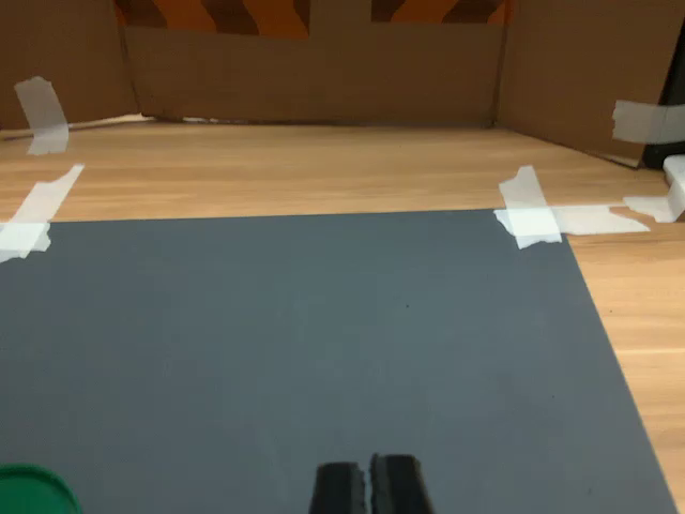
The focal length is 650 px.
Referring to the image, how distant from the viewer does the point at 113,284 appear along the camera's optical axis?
0.426 m

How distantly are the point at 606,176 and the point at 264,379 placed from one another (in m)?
0.311

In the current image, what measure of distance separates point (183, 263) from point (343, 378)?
147 millimetres

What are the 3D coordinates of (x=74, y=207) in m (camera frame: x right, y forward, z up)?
(-0.203, 0.493, 0.038)

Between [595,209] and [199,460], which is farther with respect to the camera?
[595,209]

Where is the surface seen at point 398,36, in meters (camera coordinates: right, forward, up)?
(0.043, 0.520, 0.176)

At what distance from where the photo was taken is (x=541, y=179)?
0.500m

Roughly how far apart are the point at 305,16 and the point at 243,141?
0.115 metres

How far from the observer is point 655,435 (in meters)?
0.329

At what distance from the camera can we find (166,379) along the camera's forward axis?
0.365 metres

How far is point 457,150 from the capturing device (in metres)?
0.536

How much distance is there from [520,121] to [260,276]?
267 millimetres

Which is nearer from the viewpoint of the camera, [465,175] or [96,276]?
[96,276]

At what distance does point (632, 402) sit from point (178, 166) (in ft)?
1.227

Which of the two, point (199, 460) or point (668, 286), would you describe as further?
point (668, 286)

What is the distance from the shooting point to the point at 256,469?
32.2cm

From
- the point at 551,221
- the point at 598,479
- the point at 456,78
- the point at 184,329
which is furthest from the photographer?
the point at 456,78

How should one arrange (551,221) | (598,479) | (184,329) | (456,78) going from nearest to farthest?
(598,479) → (184,329) → (551,221) → (456,78)

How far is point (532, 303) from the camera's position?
1.312ft

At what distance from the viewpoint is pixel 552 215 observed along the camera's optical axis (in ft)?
1.526

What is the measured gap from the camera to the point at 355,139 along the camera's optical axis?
1.822ft

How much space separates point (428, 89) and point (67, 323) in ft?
1.098

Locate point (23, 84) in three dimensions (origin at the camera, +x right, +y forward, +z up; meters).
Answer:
(-0.267, 0.545, 0.145)
